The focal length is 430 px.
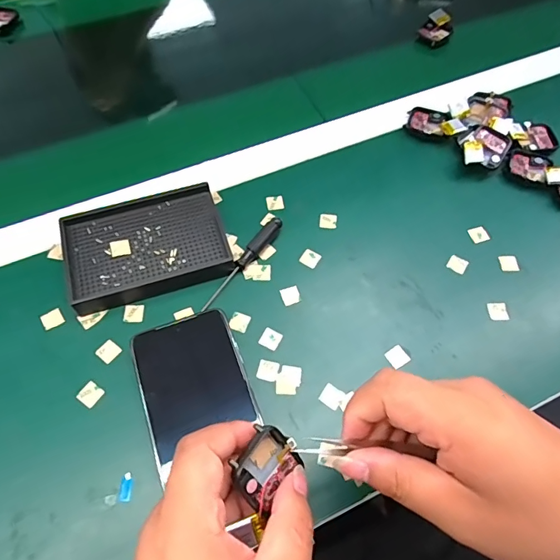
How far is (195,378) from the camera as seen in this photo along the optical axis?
1.073ft

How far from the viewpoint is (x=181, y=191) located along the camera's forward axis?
1.339 ft

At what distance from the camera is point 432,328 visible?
365mm

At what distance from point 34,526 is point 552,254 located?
473 mm

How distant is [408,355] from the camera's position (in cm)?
35.2

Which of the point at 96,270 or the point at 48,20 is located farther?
the point at 48,20

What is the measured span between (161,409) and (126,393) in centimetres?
3.8

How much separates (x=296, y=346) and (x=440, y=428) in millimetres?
170

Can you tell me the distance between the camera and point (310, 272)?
0.389 metres

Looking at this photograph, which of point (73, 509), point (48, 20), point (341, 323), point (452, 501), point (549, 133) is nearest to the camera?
point (452, 501)

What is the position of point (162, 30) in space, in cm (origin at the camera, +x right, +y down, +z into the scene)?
(-25.0, -52.9, 92.2)

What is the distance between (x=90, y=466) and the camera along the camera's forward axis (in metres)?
0.310

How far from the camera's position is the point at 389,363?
13.77 inches

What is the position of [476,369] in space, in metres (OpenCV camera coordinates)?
(0.158, 0.072, 0.349)

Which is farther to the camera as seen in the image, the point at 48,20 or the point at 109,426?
the point at 48,20

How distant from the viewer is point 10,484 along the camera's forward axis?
303mm

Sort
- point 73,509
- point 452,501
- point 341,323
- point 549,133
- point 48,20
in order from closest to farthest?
point 452,501 → point 73,509 → point 341,323 → point 549,133 → point 48,20

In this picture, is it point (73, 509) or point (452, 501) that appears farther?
point (73, 509)

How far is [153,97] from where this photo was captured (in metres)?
0.995

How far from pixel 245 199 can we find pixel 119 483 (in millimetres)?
266

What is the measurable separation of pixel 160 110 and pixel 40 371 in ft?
2.700

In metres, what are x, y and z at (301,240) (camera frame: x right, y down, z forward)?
(0.020, -0.037, 0.404)

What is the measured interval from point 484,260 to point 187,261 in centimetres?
26.9
